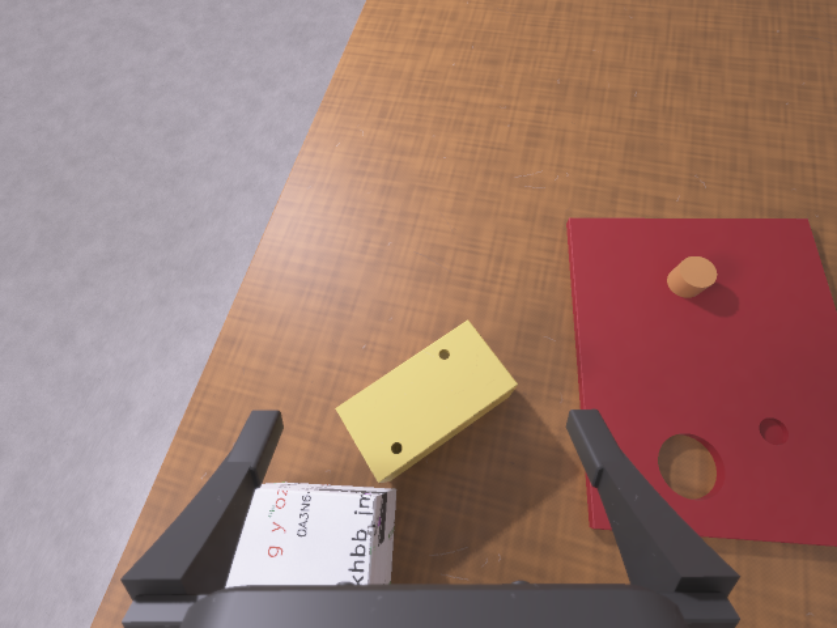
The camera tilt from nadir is 21°.
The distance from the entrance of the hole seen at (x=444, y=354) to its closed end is 0.006 m.
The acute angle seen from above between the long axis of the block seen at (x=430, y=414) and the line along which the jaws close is 33°.
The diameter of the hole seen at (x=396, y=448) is 0.006 m.
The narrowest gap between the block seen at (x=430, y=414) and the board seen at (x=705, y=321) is 0.043 m.
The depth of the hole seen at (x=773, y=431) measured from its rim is 0.004 m.
